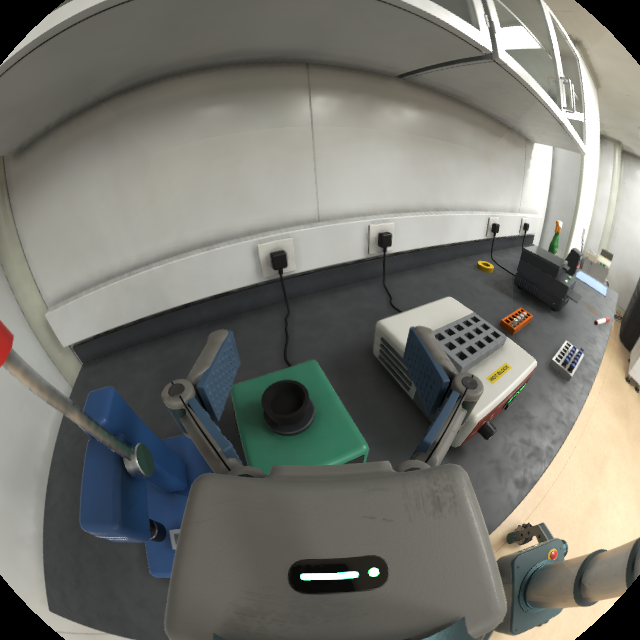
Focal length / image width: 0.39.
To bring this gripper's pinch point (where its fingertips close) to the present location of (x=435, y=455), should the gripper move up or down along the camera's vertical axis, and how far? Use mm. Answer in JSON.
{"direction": "down", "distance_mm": 32}

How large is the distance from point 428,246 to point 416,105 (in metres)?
0.46

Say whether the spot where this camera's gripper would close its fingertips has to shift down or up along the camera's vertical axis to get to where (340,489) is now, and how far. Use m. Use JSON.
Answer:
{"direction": "down", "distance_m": 0.023}

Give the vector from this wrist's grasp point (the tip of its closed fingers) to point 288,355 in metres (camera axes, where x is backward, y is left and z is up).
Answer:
(-0.354, 0.064, -0.057)

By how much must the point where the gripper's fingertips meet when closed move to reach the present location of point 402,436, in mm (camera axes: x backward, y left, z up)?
(-191, -122, -160)

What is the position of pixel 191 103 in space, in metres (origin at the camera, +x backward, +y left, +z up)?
(-0.321, 0.268, 0.451)

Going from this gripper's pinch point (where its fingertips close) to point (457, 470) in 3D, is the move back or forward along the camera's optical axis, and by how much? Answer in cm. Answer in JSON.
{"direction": "back", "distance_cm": 8.9}

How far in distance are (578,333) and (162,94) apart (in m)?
1.22

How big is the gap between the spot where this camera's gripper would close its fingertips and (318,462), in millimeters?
154

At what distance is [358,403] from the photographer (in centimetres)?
38.5

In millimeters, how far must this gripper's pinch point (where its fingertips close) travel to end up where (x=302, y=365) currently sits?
207

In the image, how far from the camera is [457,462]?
27.5cm

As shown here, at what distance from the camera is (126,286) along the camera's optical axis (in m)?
0.43

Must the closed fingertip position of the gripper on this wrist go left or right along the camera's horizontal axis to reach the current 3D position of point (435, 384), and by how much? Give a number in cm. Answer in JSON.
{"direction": "right", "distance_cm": 5.0}

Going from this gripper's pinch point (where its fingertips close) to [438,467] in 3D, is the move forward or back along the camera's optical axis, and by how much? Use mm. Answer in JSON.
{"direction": "back", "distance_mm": 86}

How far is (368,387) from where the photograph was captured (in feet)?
1.35

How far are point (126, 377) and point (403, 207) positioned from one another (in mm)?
879

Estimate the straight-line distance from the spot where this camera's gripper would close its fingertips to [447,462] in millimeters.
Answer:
299

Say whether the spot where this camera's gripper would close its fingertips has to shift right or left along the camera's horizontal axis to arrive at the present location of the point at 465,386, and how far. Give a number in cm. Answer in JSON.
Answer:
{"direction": "right", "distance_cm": 5.9}

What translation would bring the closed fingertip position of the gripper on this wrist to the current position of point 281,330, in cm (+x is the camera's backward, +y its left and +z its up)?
(-42.2, 8.9, -1.0)
